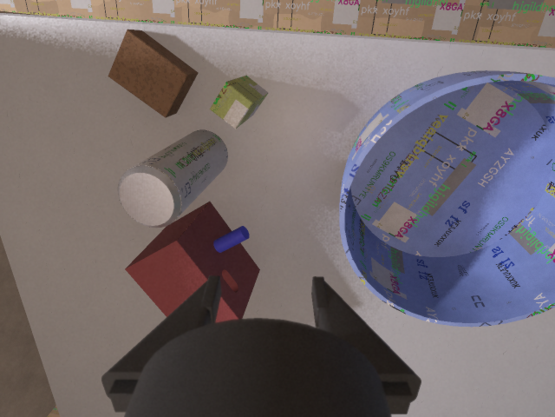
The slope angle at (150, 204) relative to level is 0°.
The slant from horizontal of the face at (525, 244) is 83°.
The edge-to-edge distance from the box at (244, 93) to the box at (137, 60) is 4.2 cm.
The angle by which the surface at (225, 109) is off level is 0°.
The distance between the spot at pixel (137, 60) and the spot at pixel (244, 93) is 12.1 cm.
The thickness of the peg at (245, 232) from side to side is 1.6 cm.
